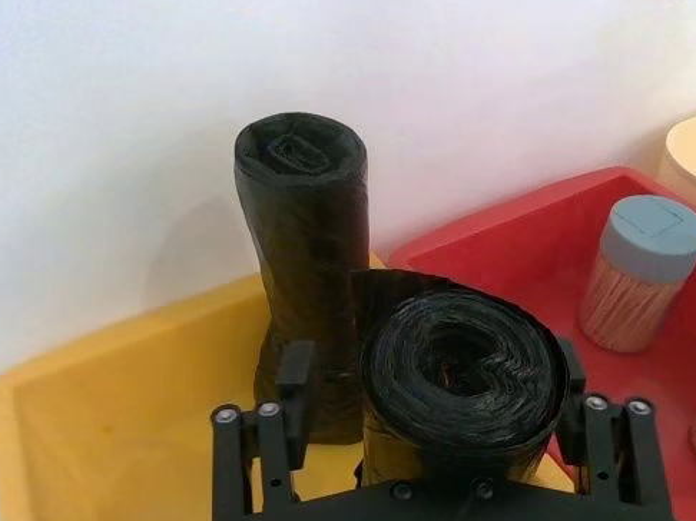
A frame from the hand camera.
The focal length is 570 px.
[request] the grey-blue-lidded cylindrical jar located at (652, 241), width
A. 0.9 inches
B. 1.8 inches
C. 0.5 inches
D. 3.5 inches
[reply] B. 1.8 inches
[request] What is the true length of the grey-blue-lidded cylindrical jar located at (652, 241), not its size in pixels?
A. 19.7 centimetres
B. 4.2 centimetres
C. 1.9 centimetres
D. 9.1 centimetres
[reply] D. 9.1 centimetres
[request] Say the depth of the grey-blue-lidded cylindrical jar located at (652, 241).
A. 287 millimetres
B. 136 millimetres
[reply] A. 287 millimetres
